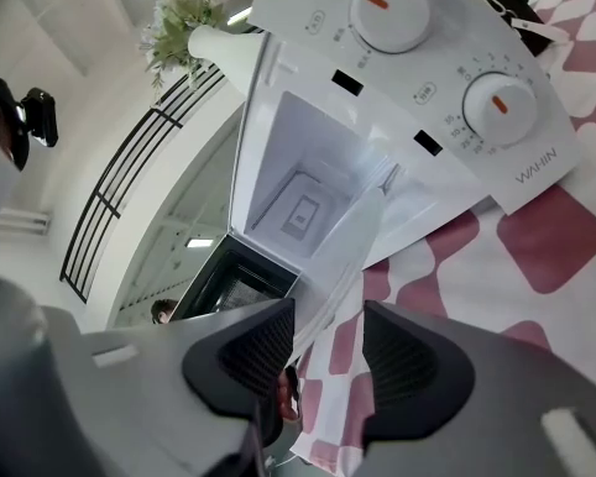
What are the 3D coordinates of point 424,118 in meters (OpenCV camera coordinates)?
(0.068, -0.066, 0.075)

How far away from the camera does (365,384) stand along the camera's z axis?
16.5 centimetres

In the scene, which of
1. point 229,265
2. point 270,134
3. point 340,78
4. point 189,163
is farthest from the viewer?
point 189,163

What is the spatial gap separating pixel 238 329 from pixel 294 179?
39.5 centimetres

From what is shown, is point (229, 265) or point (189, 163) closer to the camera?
point (229, 265)

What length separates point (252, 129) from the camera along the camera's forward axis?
0.531 feet

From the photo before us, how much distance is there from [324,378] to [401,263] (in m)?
0.194

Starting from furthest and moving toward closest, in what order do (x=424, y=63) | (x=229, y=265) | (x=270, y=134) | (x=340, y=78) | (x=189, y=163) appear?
(x=189, y=163)
(x=229, y=265)
(x=270, y=134)
(x=340, y=78)
(x=424, y=63)

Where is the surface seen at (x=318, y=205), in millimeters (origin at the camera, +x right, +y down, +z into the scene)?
(49, -80, 447)

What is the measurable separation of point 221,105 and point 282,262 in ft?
8.622

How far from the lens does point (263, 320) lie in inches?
3.14

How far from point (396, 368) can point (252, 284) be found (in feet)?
0.998

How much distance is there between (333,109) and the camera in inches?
4.77

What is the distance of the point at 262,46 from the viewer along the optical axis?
0.323 feet

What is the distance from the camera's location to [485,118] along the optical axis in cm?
5.0

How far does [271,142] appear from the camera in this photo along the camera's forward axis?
0.177m

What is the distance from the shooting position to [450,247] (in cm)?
14.9

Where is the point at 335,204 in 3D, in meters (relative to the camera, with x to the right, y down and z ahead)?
(0.094, -0.086, 0.458)

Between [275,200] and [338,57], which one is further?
[275,200]

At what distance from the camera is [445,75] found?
0.053 metres

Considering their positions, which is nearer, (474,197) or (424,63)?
(424,63)

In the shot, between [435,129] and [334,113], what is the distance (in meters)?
0.078

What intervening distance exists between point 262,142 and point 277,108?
0.133ft
